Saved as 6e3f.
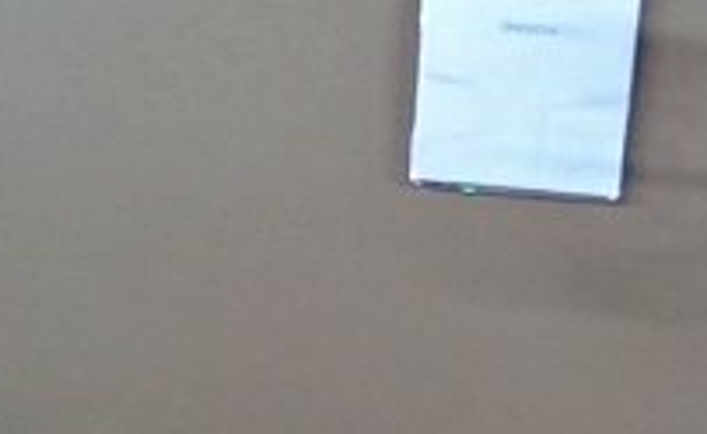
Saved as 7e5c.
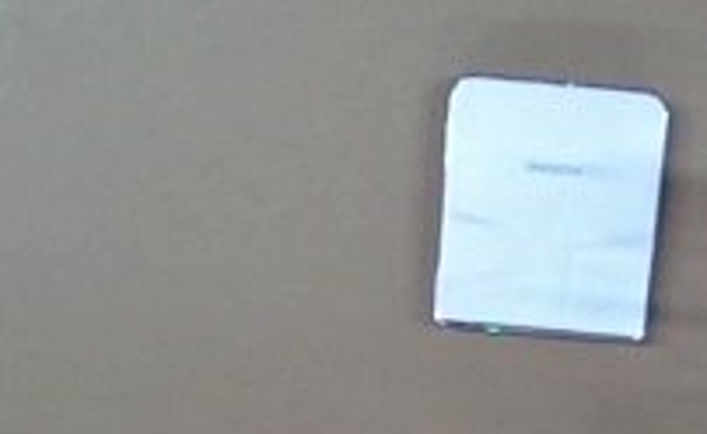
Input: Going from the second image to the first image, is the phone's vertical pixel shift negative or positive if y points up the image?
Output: positive
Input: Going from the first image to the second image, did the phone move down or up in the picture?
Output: down
